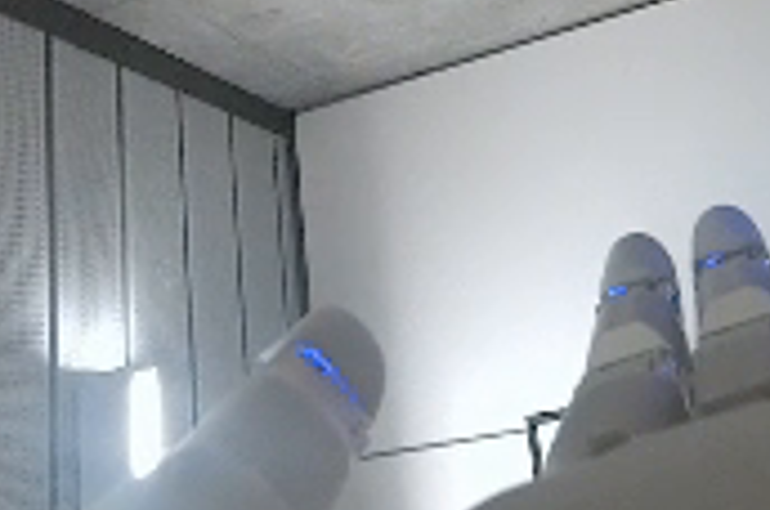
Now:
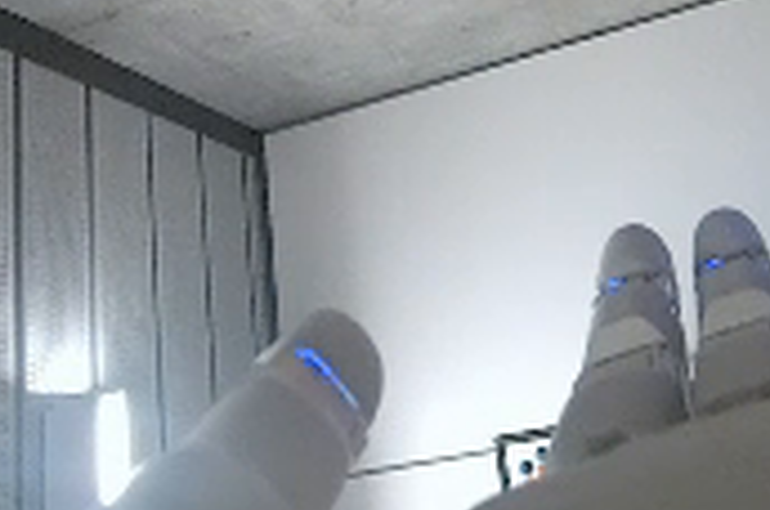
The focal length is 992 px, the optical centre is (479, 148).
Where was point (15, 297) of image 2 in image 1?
[49, 277]
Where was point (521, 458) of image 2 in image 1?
[551, 438]
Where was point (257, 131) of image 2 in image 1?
[288, 112]
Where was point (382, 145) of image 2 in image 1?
[413, 124]
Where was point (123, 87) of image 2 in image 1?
[152, 66]
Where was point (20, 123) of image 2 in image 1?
[51, 102]
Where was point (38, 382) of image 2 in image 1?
[71, 360]
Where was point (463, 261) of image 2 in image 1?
[494, 240]
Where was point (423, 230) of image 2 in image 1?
[453, 209]
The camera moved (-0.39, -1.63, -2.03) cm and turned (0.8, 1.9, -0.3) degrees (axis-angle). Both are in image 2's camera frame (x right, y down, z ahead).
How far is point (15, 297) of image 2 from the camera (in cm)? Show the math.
In image 1: (49, 277)
Lens distortion: small, but non-square pixels can throw off triangulation
Estimated depth ≈ 181.1 cm
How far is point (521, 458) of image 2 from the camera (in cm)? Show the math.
In image 1: (551, 438)
Lens distortion: small, but non-square pixels can throw off triangulation
Estimated depth ≈ 203.4 cm
